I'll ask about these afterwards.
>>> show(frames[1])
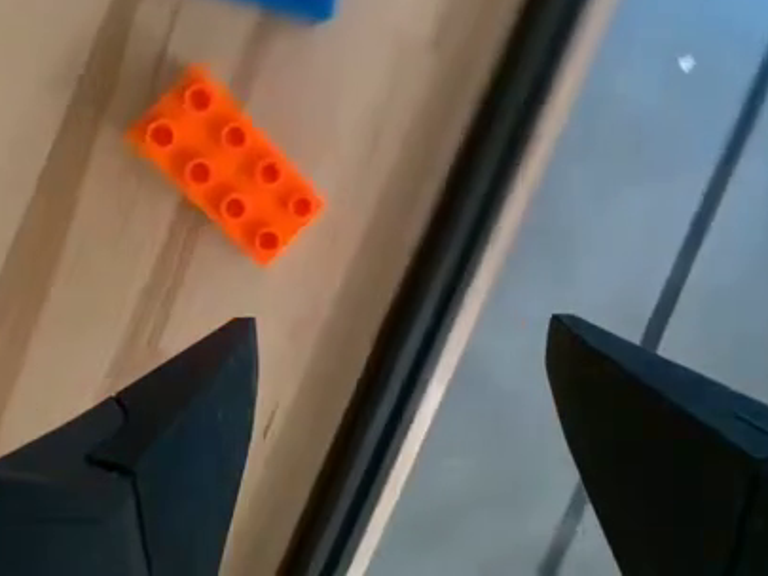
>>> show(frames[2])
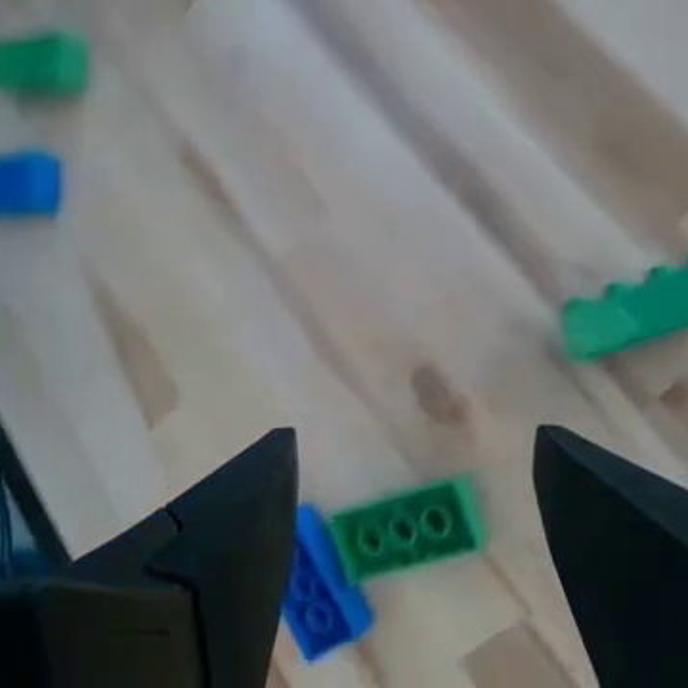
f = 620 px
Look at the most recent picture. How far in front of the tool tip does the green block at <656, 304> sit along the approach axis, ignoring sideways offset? 12.2 cm
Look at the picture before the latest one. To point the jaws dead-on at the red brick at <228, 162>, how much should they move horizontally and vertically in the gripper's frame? left: 5.2 cm, up: 0.6 cm
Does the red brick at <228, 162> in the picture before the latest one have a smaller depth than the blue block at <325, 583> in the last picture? yes
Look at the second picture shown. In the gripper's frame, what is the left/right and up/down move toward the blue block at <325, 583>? left: 3.0 cm, down: 15.0 cm
